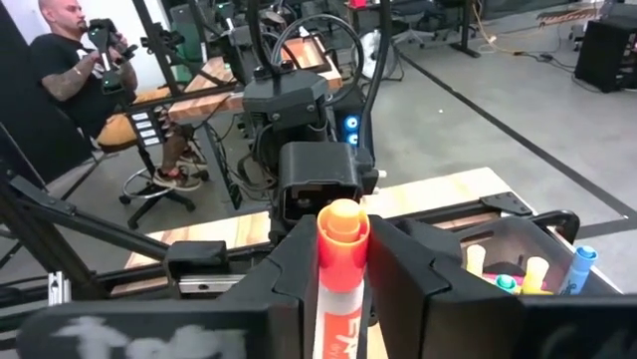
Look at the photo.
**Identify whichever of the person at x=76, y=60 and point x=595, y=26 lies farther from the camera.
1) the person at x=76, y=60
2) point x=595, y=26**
2) point x=595, y=26

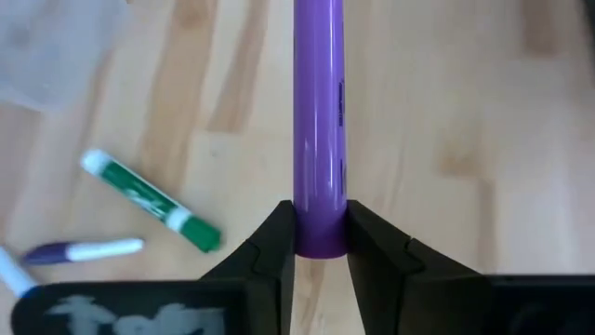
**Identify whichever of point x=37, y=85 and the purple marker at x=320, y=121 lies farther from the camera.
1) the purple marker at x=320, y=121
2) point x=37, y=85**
2) point x=37, y=85

